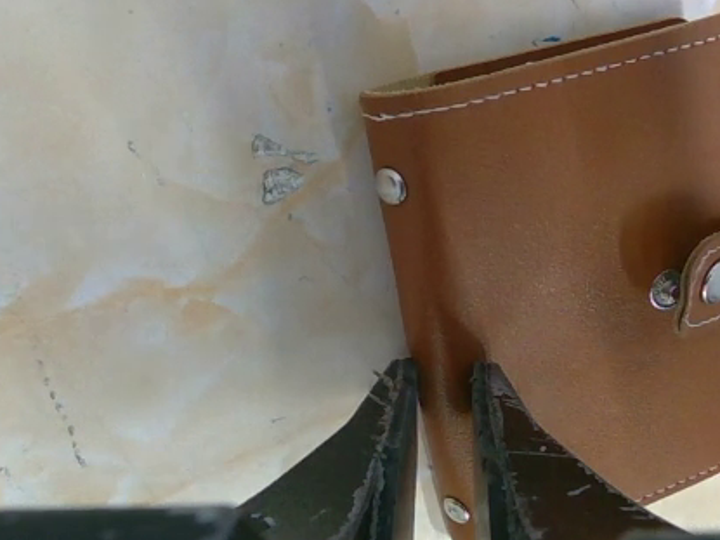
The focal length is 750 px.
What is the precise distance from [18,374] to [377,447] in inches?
2.63

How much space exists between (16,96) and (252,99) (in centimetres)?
3.5

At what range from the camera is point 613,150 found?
13.7 centimetres

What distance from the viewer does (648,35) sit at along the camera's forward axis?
133mm

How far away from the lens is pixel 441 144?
0.127 meters

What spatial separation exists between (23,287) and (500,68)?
90 millimetres

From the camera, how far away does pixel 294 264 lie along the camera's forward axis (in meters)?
0.139

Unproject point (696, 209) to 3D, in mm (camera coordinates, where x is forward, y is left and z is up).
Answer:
(146, -69, 12)

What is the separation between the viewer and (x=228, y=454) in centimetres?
14.6

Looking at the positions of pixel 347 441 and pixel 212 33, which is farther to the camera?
pixel 212 33

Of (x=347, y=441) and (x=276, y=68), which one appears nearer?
(x=347, y=441)

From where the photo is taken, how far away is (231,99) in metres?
0.127

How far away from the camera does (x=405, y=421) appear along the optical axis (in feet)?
0.372

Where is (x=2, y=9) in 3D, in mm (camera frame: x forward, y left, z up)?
(114, 51, 37)

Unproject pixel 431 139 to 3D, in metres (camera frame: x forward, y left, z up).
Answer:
(0.126, -0.012, 0.022)

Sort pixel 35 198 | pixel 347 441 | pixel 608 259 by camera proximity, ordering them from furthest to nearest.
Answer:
pixel 608 259 → pixel 35 198 → pixel 347 441

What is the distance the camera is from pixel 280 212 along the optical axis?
0.444ft

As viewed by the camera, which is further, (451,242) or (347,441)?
(451,242)

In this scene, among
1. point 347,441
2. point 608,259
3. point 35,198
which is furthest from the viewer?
point 608,259

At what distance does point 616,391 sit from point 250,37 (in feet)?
0.334

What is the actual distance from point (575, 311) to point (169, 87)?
0.085m

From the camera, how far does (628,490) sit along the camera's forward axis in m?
0.168
